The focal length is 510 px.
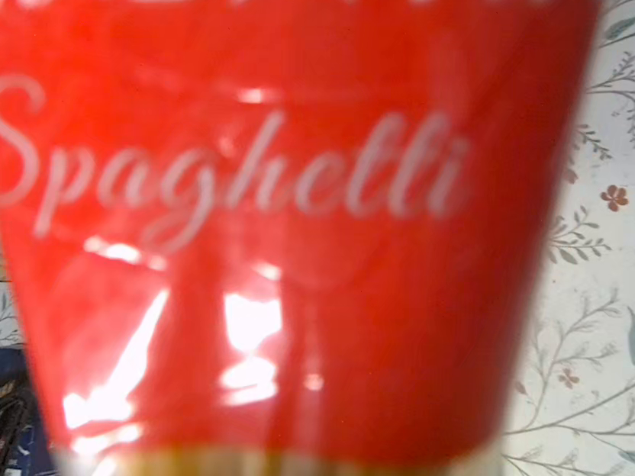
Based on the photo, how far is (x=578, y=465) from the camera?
15.24 inches

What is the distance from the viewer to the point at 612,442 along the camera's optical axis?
37.8 centimetres

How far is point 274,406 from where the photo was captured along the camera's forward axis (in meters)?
0.073

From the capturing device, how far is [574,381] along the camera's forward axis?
392 mm

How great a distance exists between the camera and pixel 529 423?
40.3cm

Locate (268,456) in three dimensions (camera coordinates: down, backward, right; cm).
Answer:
(2.7, -7.4, -0.7)

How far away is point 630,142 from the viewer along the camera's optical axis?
1.263ft

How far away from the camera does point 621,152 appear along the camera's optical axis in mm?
387

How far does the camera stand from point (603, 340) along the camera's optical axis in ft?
1.261

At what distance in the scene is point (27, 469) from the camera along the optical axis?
22.62 inches
